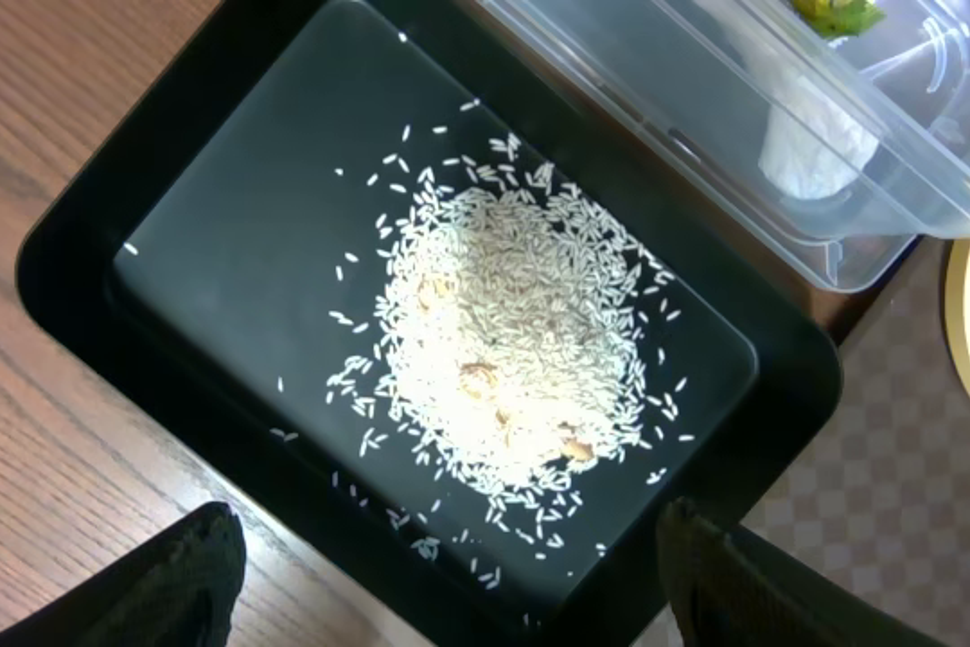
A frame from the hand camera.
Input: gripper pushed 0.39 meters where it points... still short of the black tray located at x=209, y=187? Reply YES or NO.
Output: NO.
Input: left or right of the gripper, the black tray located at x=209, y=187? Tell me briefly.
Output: For alignment with the black tray located at x=209, y=187, the direction of travel is left.
